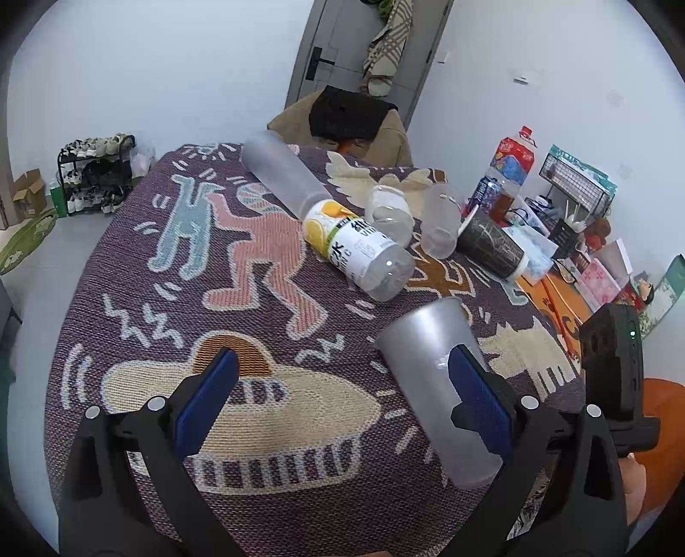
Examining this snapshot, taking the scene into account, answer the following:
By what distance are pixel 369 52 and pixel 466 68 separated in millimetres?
620

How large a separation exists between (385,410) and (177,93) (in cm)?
185.8

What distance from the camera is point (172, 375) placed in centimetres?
16.8

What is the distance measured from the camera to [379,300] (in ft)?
0.92

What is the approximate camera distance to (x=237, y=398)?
0.576ft

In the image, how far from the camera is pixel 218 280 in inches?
10.02

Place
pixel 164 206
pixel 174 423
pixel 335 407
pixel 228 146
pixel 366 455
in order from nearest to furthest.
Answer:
pixel 174 423 → pixel 366 455 → pixel 335 407 → pixel 164 206 → pixel 228 146

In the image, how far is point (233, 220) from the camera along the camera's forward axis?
33.4 centimetres

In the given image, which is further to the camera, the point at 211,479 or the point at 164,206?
the point at 164,206

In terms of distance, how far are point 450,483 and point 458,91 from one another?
1.74 m

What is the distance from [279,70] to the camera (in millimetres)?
1221

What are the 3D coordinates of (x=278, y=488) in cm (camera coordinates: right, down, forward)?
(-4.4, 14.9, 13.4)

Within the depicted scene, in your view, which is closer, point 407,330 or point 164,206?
point 407,330

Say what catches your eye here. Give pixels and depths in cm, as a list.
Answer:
- dark patterned cup (492,249): 38.7 cm
- labelled bottle (360,253): 26.5 cm

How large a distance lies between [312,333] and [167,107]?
1784mm

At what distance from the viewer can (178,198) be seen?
1.101 feet

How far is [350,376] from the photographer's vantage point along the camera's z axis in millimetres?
219

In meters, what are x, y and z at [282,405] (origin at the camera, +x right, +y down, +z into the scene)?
(-0.047, 0.101, 0.184)
